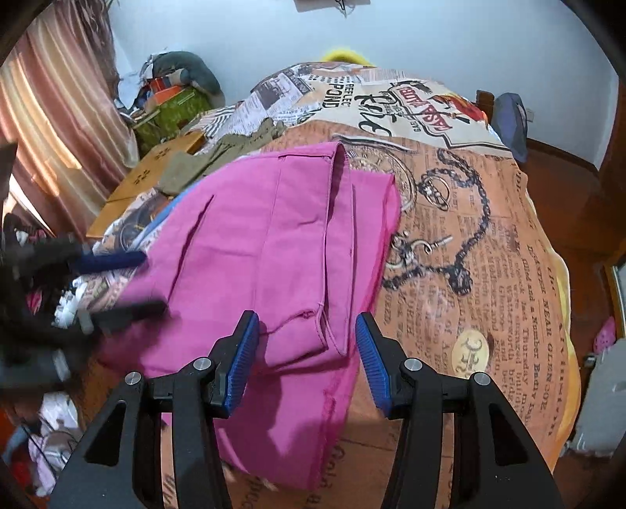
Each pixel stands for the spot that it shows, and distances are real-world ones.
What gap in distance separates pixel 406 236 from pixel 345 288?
0.106 meters

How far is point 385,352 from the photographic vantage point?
0.278ft

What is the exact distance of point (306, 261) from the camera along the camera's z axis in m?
0.149

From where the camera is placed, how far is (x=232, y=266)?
6.02 inches

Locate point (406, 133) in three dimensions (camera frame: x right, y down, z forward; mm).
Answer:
(166, -208, 336)

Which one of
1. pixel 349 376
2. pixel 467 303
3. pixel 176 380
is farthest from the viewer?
pixel 467 303

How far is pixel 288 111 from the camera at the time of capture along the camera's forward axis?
1.801 feet

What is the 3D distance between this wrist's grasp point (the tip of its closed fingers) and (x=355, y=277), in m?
0.047

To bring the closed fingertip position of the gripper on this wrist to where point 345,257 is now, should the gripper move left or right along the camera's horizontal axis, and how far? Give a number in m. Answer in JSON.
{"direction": "right", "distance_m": 0.025}

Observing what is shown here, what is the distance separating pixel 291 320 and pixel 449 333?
12.3cm

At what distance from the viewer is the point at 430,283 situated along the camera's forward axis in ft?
0.599

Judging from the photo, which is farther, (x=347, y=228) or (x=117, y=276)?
(x=117, y=276)

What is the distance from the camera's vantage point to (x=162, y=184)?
456mm

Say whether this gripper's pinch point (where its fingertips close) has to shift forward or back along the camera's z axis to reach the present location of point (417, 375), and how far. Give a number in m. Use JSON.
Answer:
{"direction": "back", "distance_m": 0.061}

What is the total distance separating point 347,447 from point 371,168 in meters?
0.272

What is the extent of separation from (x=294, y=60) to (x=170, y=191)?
130.7 cm

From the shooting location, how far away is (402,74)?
48.8 centimetres

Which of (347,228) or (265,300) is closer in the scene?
(265,300)

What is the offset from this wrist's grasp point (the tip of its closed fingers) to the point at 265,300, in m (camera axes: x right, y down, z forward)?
(-0.024, -0.013, 0.007)

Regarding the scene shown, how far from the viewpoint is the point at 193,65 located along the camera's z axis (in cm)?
110.1

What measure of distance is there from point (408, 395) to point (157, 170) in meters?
0.873

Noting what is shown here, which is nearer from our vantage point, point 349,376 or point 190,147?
point 349,376

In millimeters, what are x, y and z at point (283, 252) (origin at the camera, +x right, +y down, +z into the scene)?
(-14, -4, 154)

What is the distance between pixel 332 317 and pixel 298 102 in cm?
60.5

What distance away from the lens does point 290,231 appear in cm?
16.3

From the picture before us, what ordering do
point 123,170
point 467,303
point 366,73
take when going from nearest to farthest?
point 467,303 < point 366,73 < point 123,170

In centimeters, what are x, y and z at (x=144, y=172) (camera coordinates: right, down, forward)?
(-59.6, -32.3, 70.7)
